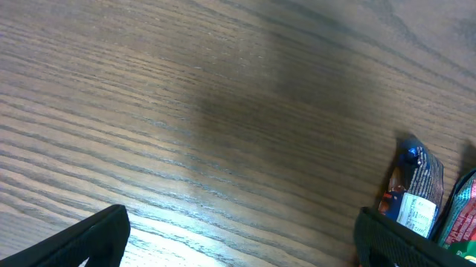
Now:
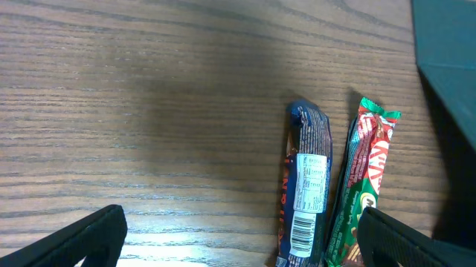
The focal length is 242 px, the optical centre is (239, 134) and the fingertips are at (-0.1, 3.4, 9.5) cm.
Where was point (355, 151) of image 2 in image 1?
[462, 208]
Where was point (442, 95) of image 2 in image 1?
out of view
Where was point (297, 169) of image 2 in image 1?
[401, 208]
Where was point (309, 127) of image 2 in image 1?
[426, 171]
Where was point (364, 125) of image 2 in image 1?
out of view
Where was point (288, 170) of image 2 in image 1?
[388, 205]
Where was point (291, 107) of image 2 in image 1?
[409, 144]
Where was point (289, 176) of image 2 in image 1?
[388, 212]
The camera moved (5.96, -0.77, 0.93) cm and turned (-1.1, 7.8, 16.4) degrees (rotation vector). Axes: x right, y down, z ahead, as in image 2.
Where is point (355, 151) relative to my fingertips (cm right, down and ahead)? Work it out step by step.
In image 1: (462, 208)
Lens distortion: small
Without the rotation = (462, 208) rotated by (1.1, -7.8, -16.4) degrees = (417, 141)
Shift in x = 417 − 355 = 62 px
Pixels from centre = 417 − 239 = 178 px
Depth = (focal length × move right − pixels from centre × move ahead) / shift = (242 × 5.96 − 178 × 0.93) / 62 = (1442.32 − 165.54) / 62 = 1276.78 / 62 = 20.6 cm
Right of the camera = (x − centre x) × depth / focal length = (355 − 239) × 20.6 / 242 = 9.9 cm
Down from the camera = (y − centre y) × depth / focal length = (151 − 134) × 20.6 / 242 = 1.4 cm
From the fingertips = (right, down, depth) − fingertips = (9.9, 1.4, 20.6) − (-0.1, 3.4, 9.5) = (10.0, -2.0, 11.1) cm
Between the fingers? no
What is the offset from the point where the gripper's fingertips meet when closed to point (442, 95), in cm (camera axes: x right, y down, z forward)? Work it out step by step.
In image 1: out of view, so can't triangulate
Depth by eye ≈ 21.5 cm
Right of the camera ≈ 18.3 cm
Down from the camera ≈ -3.5 cm
From the fingertips = (right, down, depth) − fingertips = (18.3, -3.5, 21.5) − (-0.1, 3.4, 9.5) = (18.4, -6.9, 12.0) cm
Between the fingers? no
